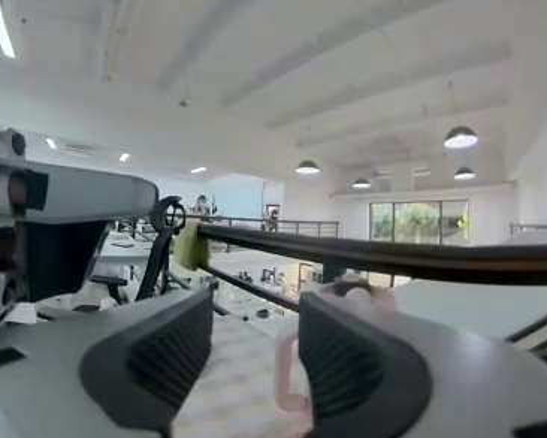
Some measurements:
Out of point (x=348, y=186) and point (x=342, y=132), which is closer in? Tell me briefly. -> Measured from the camera, the closer of point (x=348, y=186) and point (x=342, y=132) is point (x=342, y=132).
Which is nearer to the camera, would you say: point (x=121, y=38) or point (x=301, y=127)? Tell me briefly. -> Looking at point (x=121, y=38) and point (x=301, y=127), what sits nearer the lens is point (x=121, y=38).
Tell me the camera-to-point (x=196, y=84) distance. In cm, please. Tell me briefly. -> The distance between the lens and point (x=196, y=84) is 410 cm.
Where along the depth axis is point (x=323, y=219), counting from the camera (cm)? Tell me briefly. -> Point (x=323, y=219) is at a depth of 693 cm.
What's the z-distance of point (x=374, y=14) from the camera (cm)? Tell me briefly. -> Point (x=374, y=14) has a depth from the camera of 221 cm.
